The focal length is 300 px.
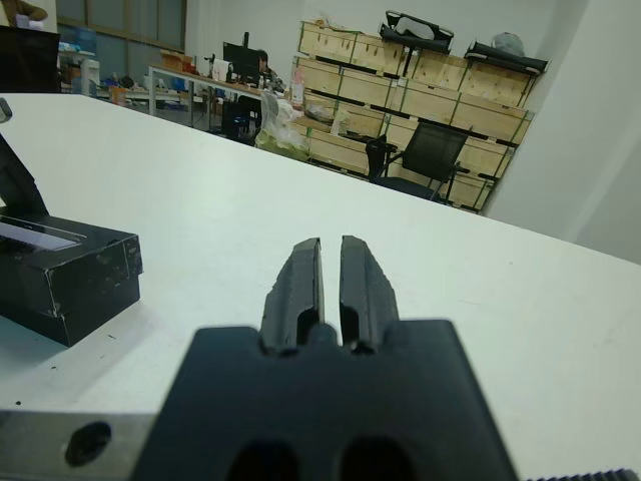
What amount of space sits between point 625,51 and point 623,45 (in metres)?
0.041

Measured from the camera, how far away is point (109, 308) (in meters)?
0.171

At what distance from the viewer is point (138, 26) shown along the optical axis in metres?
4.148

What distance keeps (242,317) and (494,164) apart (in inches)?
108.40

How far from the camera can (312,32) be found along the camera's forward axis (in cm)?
282.2

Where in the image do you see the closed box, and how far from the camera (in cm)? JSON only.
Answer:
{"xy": [65, 266], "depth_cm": 13.4}

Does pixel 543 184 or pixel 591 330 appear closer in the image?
pixel 591 330

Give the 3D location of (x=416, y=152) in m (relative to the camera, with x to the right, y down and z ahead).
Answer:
(0.677, -0.832, 2.367)

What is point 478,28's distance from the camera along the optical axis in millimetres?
2535

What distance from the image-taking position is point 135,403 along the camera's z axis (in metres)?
0.136

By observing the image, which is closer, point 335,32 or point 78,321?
point 78,321

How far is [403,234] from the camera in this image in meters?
0.413

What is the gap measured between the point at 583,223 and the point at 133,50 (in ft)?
19.155

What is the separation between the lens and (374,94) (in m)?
2.800

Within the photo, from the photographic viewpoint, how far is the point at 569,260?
48.2 centimetres

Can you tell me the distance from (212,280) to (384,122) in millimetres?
2814

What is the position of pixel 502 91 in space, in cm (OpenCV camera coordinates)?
(143.3, -138.6, 247.1)

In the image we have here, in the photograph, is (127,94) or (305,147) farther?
(127,94)
